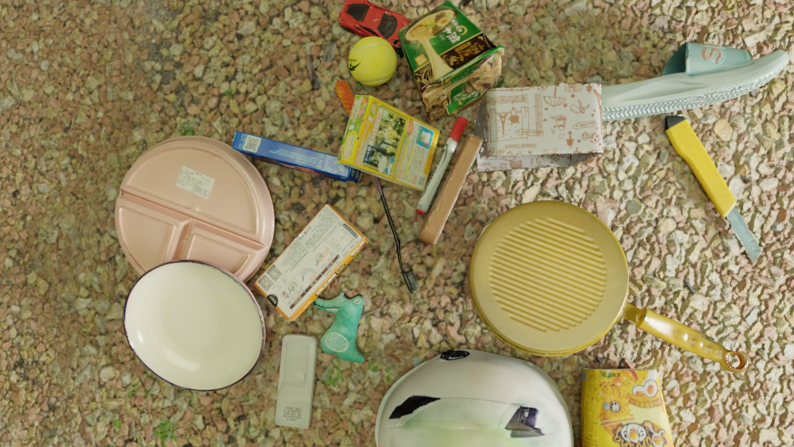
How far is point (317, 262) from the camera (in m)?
0.765
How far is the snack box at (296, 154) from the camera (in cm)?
76.0
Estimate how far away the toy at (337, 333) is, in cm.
77.9
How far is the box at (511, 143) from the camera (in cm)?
69.6
